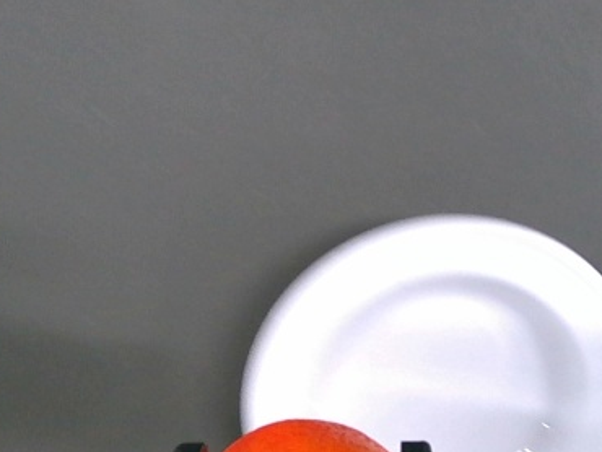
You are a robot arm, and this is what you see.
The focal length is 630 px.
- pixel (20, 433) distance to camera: 15 inches
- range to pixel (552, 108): 13 inches
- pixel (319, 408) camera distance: 14 inches
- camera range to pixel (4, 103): 13 inches
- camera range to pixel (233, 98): 13 inches
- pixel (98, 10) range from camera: 13 inches
